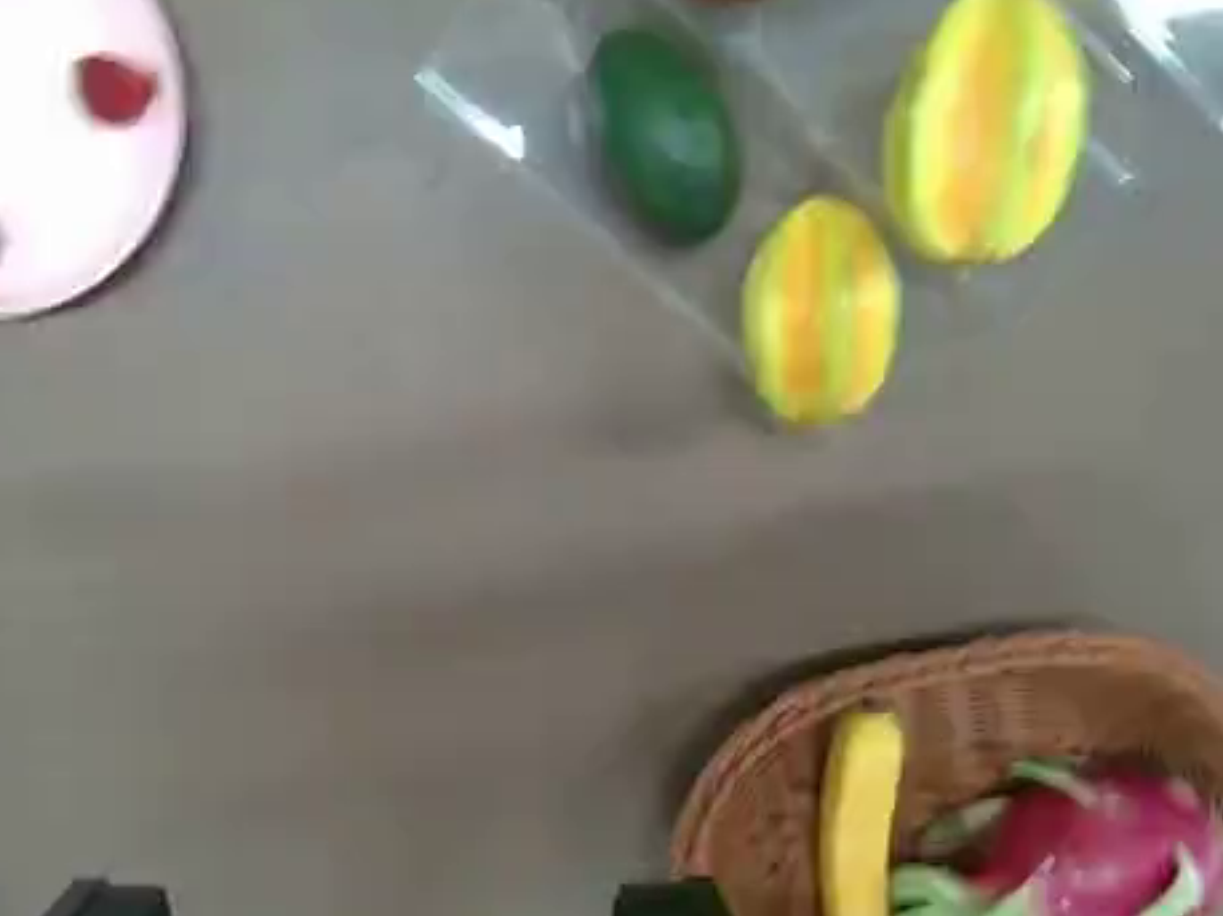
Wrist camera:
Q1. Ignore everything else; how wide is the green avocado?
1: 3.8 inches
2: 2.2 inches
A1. 2

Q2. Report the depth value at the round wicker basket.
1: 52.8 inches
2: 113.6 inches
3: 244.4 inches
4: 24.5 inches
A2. 4

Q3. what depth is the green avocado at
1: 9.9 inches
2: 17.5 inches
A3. 2

